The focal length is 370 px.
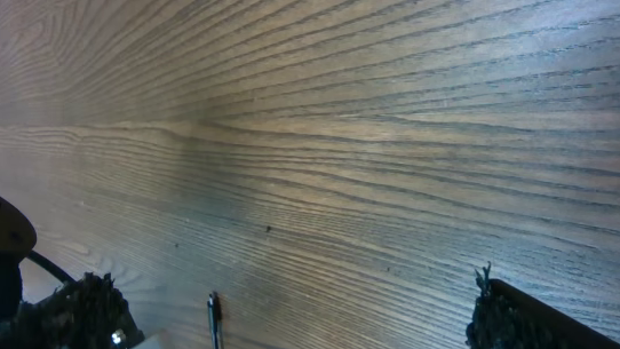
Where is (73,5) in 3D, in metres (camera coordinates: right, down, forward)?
(-0.234, -0.168, 0.352)

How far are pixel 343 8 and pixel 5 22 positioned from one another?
54.5 cm

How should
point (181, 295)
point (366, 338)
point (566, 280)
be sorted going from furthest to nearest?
point (181, 295) → point (366, 338) → point (566, 280)

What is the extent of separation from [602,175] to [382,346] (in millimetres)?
143

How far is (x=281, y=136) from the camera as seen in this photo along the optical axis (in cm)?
22.7

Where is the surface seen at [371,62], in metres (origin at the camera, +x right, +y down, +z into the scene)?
(0.030, -0.055, 0.180)

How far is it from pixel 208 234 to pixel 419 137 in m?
0.19

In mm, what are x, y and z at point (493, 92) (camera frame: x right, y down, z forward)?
(75, -34, 152)

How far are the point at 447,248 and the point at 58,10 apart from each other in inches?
17.28

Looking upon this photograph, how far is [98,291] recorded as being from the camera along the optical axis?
0.281 ft

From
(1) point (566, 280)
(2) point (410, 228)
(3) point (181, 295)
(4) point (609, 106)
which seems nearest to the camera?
(4) point (609, 106)

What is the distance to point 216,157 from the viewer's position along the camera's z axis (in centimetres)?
27.0

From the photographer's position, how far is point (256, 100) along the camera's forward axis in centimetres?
23.2

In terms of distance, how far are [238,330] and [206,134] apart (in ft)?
0.53

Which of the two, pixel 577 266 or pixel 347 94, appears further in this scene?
pixel 347 94

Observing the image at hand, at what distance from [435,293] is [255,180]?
0.13 metres

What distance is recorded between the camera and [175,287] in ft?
1.16

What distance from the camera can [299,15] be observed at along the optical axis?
19.8 centimetres

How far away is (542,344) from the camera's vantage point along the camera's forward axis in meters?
0.07

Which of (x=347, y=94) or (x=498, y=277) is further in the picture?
(x=347, y=94)

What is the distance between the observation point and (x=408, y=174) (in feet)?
0.60

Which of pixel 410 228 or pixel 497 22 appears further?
pixel 410 228

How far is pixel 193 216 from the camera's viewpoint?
30.6 centimetres
